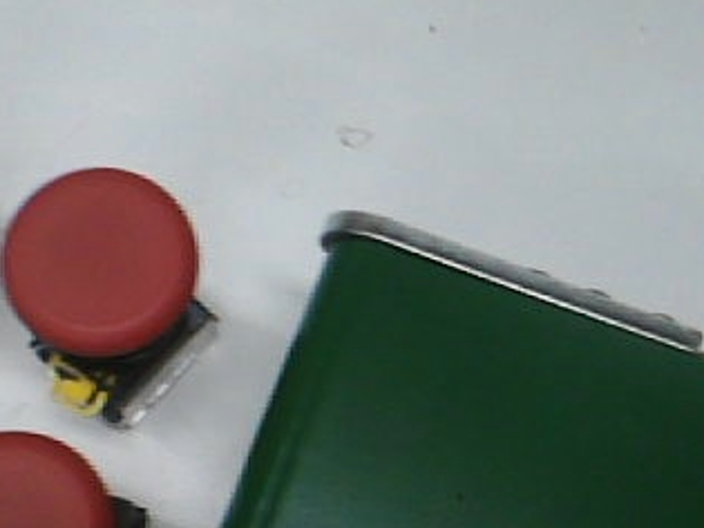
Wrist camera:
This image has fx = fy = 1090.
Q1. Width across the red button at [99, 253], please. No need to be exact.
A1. 38 millimetres

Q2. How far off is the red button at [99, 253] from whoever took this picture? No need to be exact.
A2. 215 millimetres

